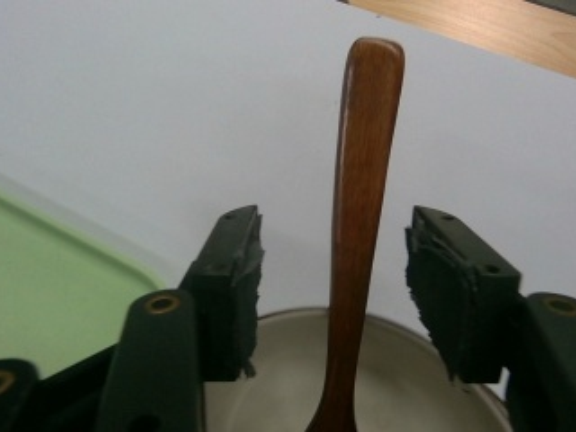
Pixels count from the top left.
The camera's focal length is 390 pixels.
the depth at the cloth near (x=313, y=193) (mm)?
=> Not in the image
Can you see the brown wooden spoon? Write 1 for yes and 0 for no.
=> 1
